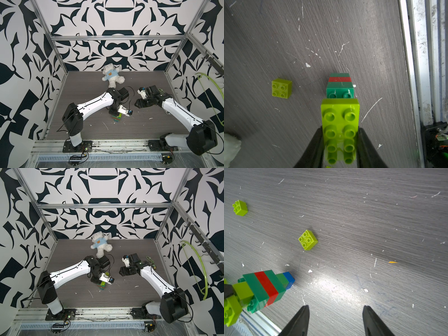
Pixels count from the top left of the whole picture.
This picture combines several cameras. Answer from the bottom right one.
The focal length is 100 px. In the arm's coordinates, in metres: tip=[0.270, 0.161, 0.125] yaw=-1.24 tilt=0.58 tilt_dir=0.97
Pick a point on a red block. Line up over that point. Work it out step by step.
Red block: at (264, 286)
Where the gripper would land: (359, 281)
Gap right in the image ≈ -0.174 m
Gap up in the image ≈ -0.009 m
Image right, in the arm's axes = (cos(yaw), sin(yaw)) = (cos(-1.24), sin(-1.24)) = (0.325, -0.946)
Image up, in the arm's axes = (-sin(yaw), cos(yaw)) = (0.946, 0.325)
Move = gap right × image right + gap up × image up = -0.174 × (0.325, -0.946) + (-0.009) × (0.946, 0.325) = (-0.065, 0.162) m
Goal = tip + move = (0.270, 0.161) + (-0.065, 0.162) = (0.205, 0.323) m
Length of the move = √((-0.065)² + 0.162²) = 0.175 m
Lined up to begin with (within 0.02 m)? 0.175 ≥ 0.02, so no
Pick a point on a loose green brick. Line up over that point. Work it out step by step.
Loose green brick: at (308, 240)
Where the gripper would land: (359, 281)
Gap right in the image ≈ -0.112 m
Gap up in the image ≈ 0.081 m
Image right, in the arm's axes = (cos(yaw), sin(yaw)) = (cos(-1.24), sin(-1.24)) = (0.325, -0.946)
Image up, in the arm's axes = (-sin(yaw), cos(yaw)) = (0.946, 0.325)
Move = gap right × image right + gap up × image up = -0.112 × (0.325, -0.946) + 0.081 × (0.946, 0.325) = (0.040, 0.132) m
Goal = tip + move = (0.270, 0.161) + (0.040, 0.132) = (0.310, 0.293) m
Length of the move = √(0.040² + 0.132²) = 0.138 m
Lined up to begin with (within 0.02 m)? 0.138 ≥ 0.02, so no
